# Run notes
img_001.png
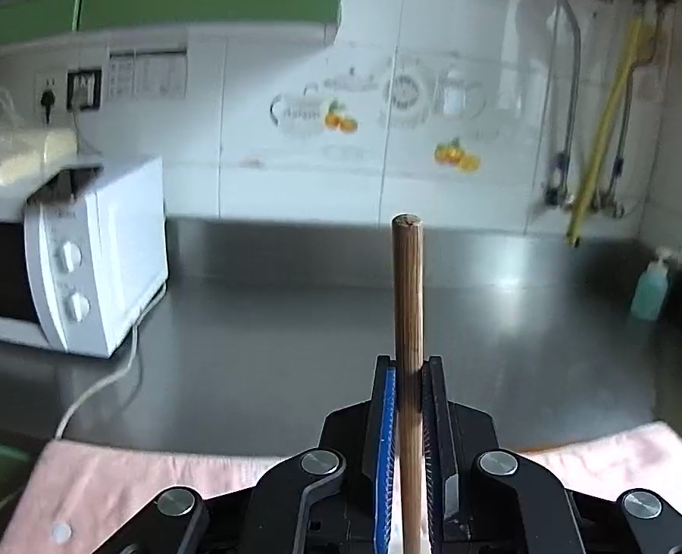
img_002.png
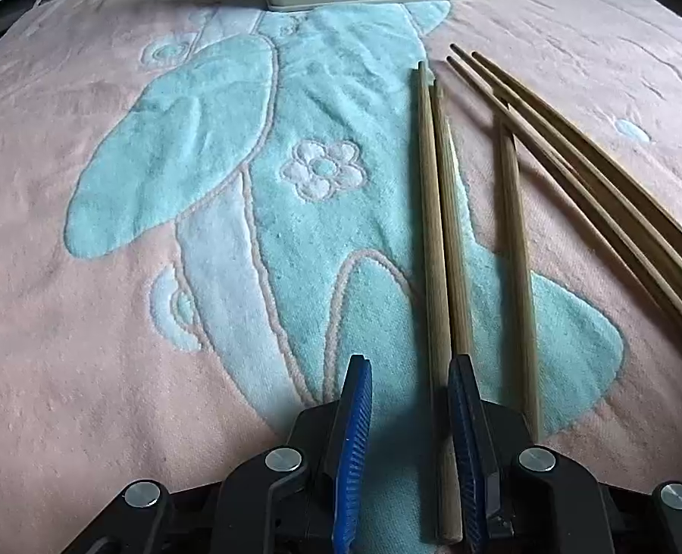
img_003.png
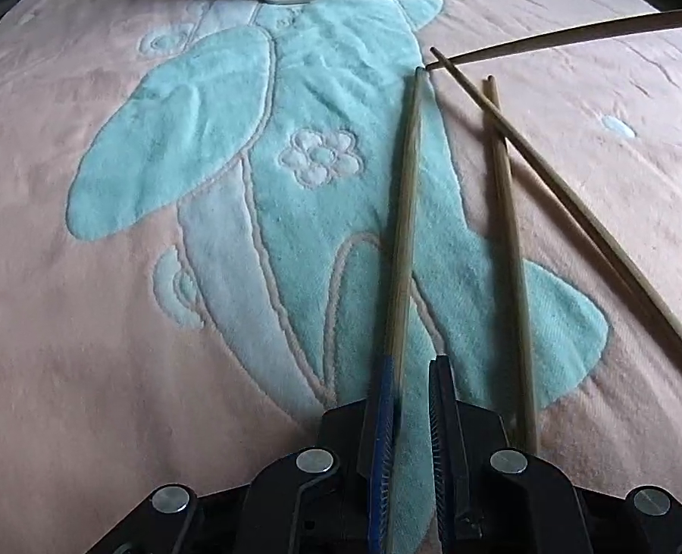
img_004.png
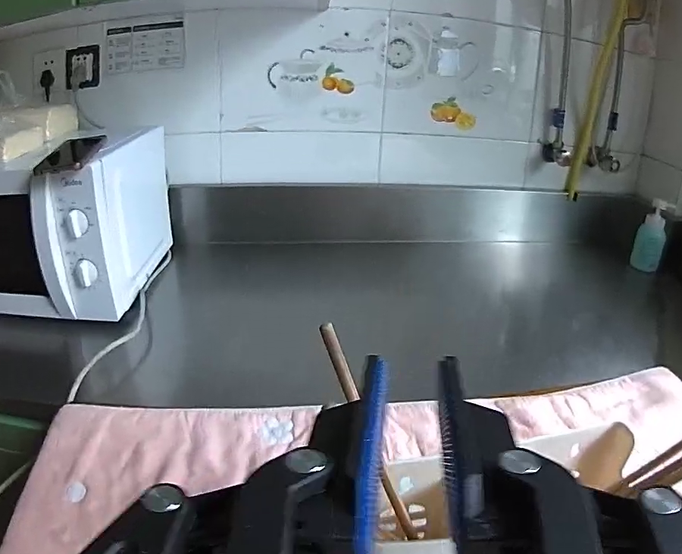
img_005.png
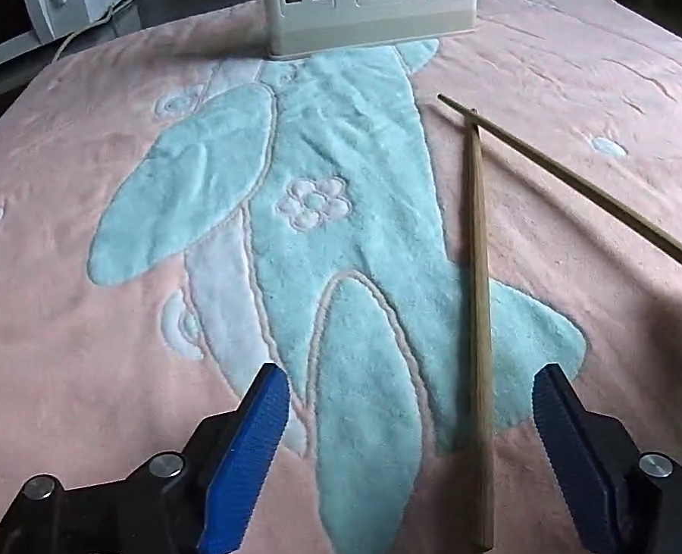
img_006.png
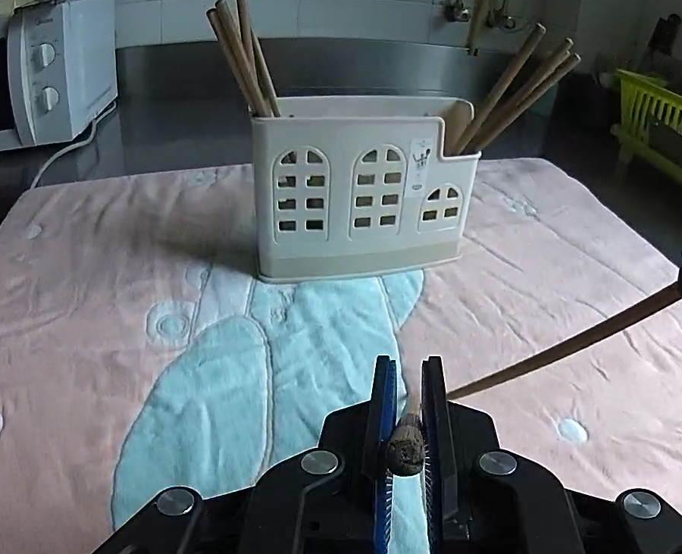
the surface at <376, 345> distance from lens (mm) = 344
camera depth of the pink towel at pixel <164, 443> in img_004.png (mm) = 449
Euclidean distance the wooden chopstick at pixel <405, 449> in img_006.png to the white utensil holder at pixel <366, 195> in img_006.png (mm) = 304
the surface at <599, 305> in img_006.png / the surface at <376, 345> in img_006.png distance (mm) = 216
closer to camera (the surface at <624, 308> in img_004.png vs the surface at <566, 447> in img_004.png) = surface at <566, 447> in img_004.png
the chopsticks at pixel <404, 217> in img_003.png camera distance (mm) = 178
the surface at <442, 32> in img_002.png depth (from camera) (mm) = 287
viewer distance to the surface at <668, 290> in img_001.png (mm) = 845
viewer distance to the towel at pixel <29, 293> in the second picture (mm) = 161
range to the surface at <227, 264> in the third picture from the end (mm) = 880
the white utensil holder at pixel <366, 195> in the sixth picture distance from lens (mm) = 373
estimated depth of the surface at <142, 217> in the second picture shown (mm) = 183
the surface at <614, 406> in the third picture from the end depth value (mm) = 484
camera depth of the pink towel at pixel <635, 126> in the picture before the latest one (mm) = 247
